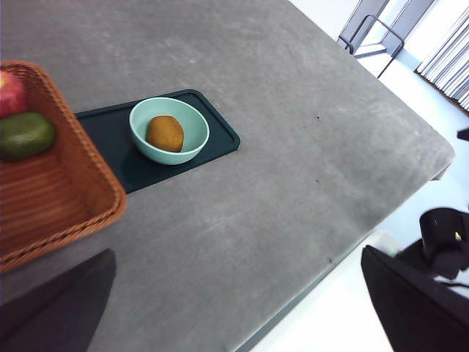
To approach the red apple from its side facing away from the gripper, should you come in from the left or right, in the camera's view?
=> left
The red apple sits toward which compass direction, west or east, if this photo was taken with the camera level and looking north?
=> west
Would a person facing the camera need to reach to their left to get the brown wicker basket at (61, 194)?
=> no
